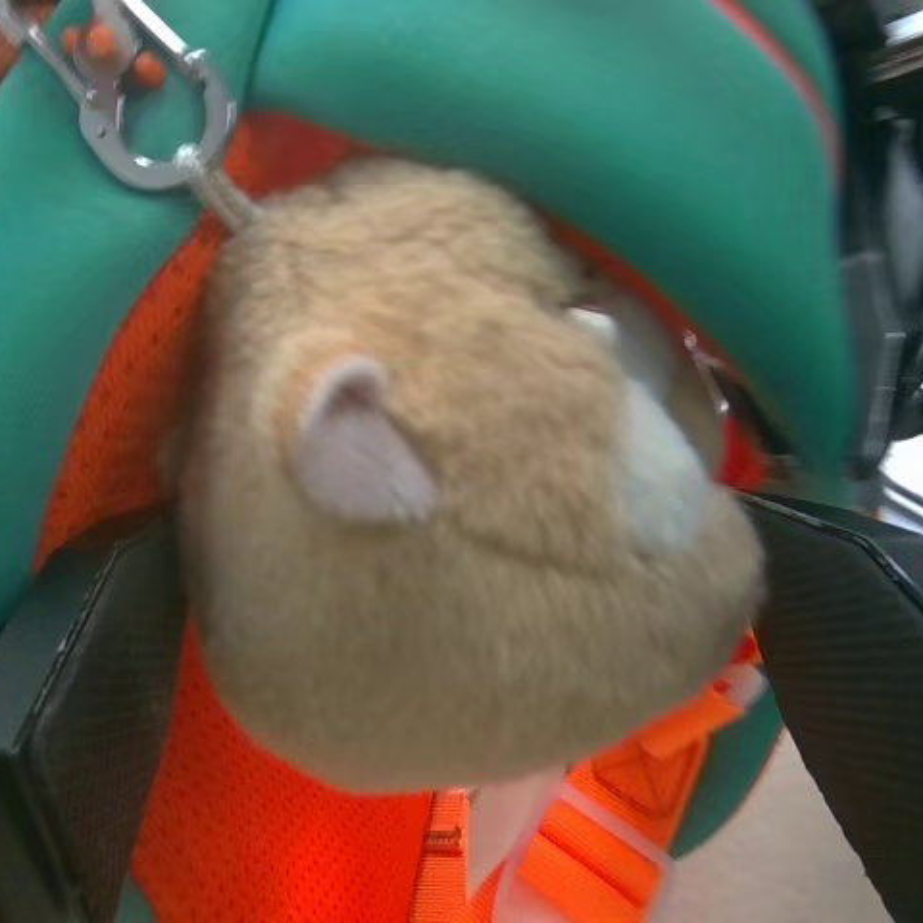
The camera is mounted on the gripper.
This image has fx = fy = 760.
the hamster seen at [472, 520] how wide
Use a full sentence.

The physical width of the hamster seen at [472, 520] comes out to 5.2 centimetres.

